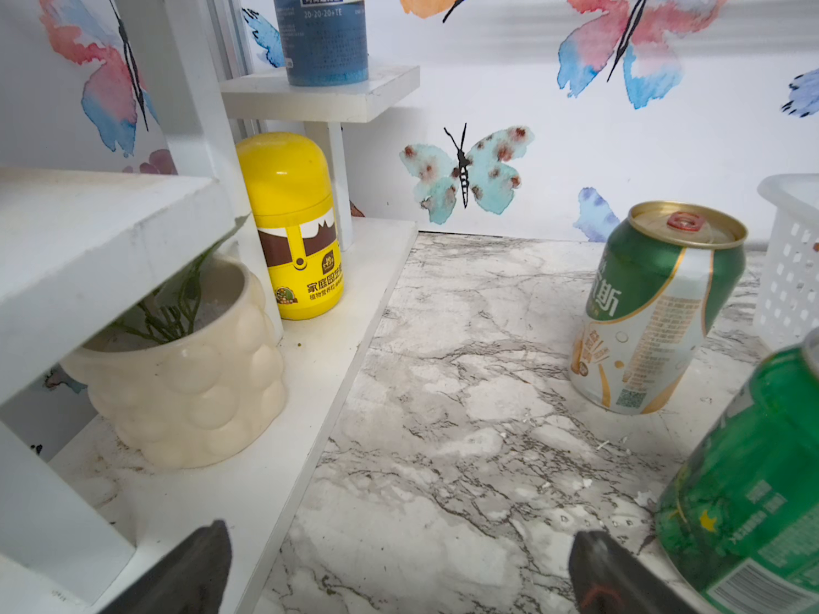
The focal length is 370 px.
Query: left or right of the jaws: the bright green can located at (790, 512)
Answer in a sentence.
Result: Compared with the jaws, the bright green can located at (790, 512) is off to the right.
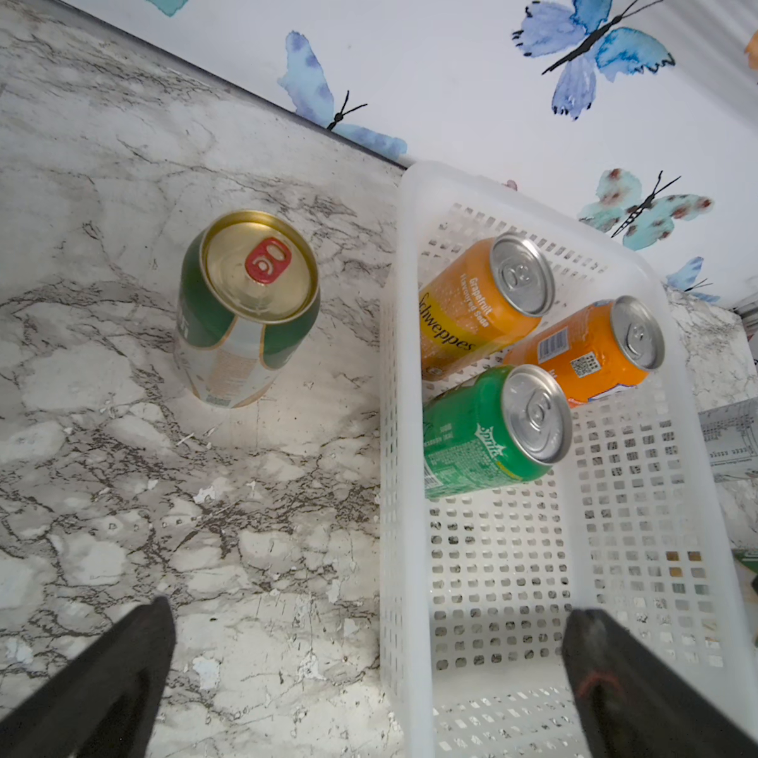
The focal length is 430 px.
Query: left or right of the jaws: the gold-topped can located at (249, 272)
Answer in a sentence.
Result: Compared with the jaws, the gold-topped can located at (249, 272) is off to the left.
